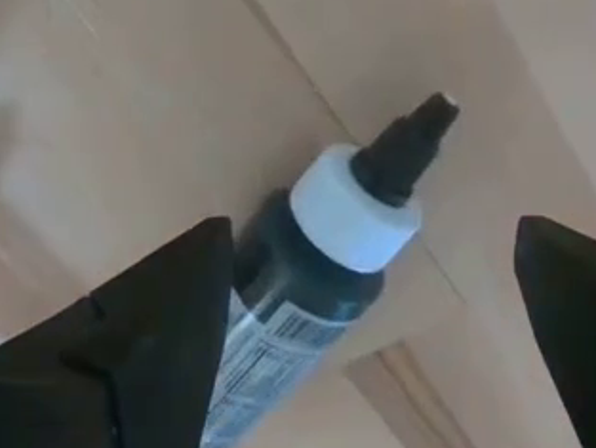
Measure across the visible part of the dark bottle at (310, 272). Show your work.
Physical size ≈ 3.3 cm
Edges: (251, 219), (360, 317)
Apparent size = √((360 − 251)² + (317 − 219)²) = 147 px
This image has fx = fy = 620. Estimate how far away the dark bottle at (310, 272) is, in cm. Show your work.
Depth = focal length × physical size / apparent size = 620 × 3.3 / 147 = 13.9 cm
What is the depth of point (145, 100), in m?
0.157
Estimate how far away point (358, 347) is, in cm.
18.0
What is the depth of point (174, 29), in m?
0.149
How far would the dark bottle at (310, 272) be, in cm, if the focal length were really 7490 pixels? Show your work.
Depth = focal length × physical size / apparent size = 7490 × 3.3 / 147 = 168.1 cm
